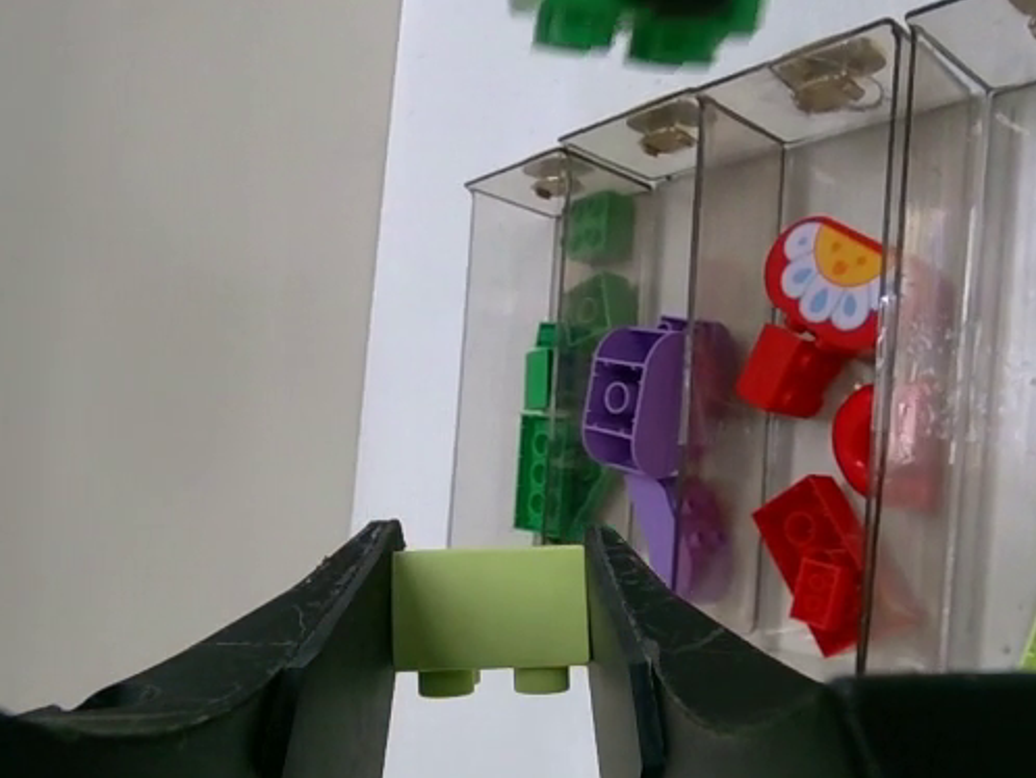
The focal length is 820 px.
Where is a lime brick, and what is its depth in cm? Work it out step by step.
Pixel: (485, 608)
Opposite edges: (488, 549), (491, 668)
Size in pixels = √((491 − 488)² + (668 − 549)²) = 119 px
Actual size ≈ 1.9 cm
Depth = focal length × actual size ÷ size in pixels = 820 × 1.9 ÷ 119 = 13.1 cm
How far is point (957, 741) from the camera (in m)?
0.032
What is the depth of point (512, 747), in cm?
47.9
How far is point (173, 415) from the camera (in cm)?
55.1
